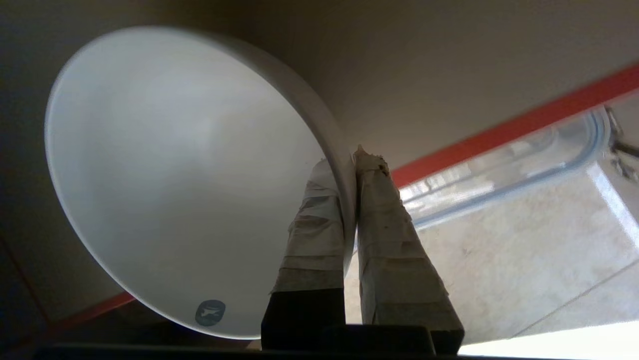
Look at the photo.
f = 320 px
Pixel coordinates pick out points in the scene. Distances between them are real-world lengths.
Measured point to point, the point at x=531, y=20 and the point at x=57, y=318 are 45.0 cm apart.
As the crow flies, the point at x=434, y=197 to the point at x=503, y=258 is 38.3 cm.
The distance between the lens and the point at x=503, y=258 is 62.0 cm.
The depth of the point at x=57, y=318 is 32.3 cm.
